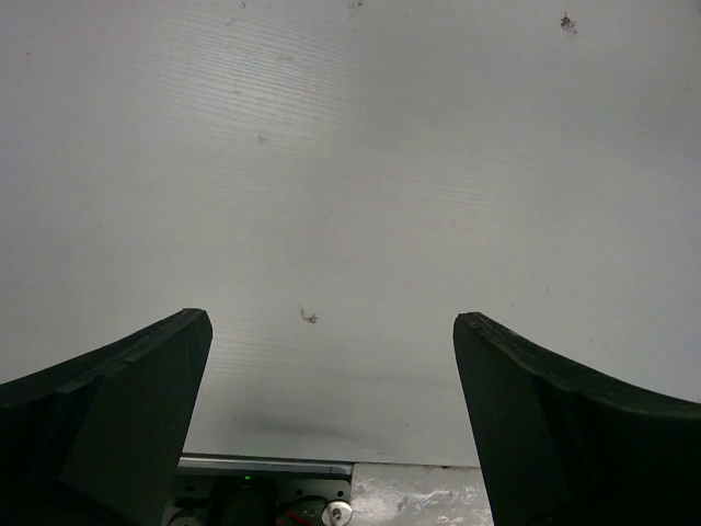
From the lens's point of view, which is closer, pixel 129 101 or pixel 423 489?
pixel 129 101

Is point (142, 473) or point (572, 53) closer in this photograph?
point (142, 473)

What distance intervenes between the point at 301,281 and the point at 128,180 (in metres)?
0.166

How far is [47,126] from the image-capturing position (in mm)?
335

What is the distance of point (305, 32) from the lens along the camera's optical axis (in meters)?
0.352

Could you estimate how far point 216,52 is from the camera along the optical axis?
13.56 inches

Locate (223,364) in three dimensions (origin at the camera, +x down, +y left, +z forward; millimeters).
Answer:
(85, 110, 384)

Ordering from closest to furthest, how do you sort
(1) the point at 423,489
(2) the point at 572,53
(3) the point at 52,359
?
(3) the point at 52,359
(2) the point at 572,53
(1) the point at 423,489

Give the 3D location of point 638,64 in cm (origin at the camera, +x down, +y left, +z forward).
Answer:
(-19.5, -27.6, 40.0)

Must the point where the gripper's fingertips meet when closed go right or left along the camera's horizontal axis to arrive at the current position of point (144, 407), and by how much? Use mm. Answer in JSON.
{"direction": "left", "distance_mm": 43}

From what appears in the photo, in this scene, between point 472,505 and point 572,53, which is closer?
point 572,53

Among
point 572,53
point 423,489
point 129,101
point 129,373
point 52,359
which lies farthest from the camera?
point 423,489

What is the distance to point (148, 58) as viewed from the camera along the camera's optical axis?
338mm

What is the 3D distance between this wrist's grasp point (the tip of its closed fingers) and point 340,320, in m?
0.246

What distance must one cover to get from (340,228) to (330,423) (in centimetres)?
18.6

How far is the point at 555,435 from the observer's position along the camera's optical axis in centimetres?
8.0

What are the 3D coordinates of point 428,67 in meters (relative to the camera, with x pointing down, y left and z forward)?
(-0.177, -0.072, 0.371)

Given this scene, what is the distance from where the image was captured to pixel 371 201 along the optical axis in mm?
381

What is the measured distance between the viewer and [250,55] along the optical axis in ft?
1.144

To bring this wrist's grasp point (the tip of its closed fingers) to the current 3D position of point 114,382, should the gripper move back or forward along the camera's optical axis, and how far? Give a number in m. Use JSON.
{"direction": "back", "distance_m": 0.062}

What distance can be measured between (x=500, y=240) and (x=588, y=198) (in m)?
0.099

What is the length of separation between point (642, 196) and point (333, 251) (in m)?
0.313

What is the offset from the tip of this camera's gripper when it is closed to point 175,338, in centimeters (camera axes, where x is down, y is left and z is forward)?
(0.2, 4.2, -3.0)

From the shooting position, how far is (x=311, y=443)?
1.340ft

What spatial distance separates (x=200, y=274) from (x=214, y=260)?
17 millimetres

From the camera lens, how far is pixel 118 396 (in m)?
0.089

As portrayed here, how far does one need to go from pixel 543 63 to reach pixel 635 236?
195 mm
